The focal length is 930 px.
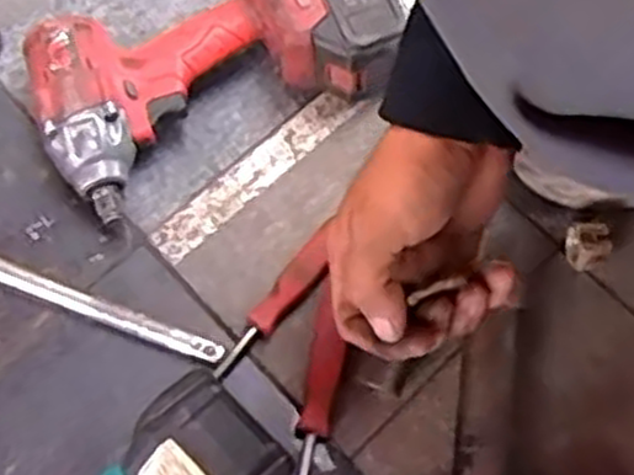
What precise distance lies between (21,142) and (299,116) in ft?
0.642

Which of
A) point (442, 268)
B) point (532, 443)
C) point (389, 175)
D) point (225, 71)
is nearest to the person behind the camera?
point (389, 175)

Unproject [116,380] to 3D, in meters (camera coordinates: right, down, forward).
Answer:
(-0.126, 0.089, 0.595)

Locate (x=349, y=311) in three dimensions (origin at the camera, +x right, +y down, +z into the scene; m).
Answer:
(0.016, 0.038, 0.476)

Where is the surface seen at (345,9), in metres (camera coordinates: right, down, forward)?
(0.019, -0.153, 0.614)

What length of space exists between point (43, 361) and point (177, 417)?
0.161m

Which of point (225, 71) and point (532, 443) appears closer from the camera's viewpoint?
point (532, 443)

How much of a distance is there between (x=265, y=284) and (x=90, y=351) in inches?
4.68

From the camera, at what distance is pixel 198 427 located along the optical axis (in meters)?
0.475

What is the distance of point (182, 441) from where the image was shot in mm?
472

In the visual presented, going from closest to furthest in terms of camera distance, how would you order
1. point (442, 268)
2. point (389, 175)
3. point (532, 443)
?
point (389, 175), point (442, 268), point (532, 443)

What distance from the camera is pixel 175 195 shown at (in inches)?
25.41

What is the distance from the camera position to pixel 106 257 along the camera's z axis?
0.628m

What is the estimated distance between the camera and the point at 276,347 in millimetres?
609

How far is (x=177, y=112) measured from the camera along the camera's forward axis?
63.0cm

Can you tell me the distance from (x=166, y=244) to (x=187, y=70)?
0.119 metres

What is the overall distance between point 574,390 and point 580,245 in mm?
94

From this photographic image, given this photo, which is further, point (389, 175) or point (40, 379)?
point (40, 379)

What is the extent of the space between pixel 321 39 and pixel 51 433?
30.3cm

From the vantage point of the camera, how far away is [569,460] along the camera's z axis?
0.581 metres

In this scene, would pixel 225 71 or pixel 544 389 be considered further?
pixel 225 71

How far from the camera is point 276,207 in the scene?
64.6cm

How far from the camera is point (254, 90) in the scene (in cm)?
67.6
